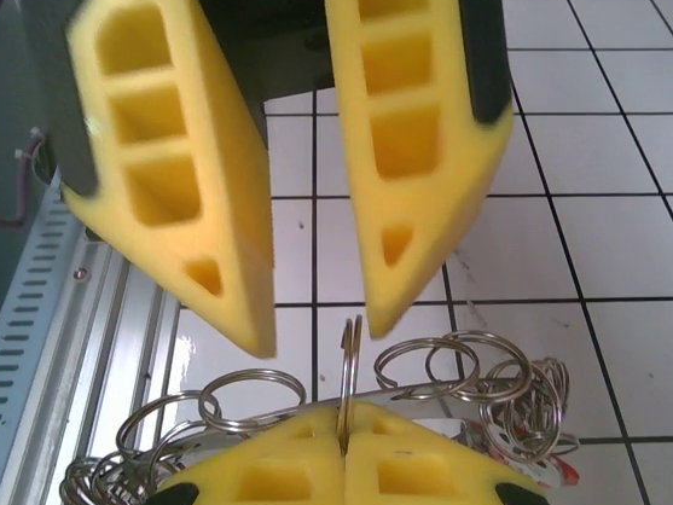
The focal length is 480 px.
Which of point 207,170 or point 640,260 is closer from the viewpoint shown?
point 207,170

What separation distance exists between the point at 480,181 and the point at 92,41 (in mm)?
63

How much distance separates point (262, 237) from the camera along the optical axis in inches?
3.69

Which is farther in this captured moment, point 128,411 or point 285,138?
point 285,138

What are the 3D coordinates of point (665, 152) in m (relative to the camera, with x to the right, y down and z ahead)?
(0.302, -0.092, 0.436)

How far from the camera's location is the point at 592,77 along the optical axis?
491 mm

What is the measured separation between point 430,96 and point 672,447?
33.9cm

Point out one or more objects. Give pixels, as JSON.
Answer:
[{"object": "thin keyring", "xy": [348, 369]}]

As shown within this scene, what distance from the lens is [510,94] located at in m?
0.070

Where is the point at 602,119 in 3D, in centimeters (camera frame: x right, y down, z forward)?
(25.7, -12.9, 45.9)

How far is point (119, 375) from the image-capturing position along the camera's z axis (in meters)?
0.320

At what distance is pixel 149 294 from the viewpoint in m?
0.353

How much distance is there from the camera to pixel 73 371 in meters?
0.321

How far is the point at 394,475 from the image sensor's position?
0.070 metres

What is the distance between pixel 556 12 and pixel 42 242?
586mm

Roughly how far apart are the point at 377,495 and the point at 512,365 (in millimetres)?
290

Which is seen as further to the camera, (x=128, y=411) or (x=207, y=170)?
(x=128, y=411)

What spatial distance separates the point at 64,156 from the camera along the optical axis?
2.92 inches
